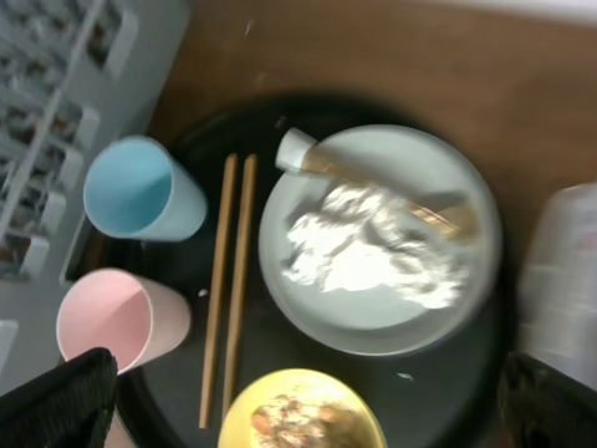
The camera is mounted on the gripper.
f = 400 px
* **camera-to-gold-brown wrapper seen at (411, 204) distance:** 34 cm.
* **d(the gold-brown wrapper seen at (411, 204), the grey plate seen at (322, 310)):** 12 cm.
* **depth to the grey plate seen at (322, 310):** 34 cm.
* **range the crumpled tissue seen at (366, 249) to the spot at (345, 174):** 7 cm.
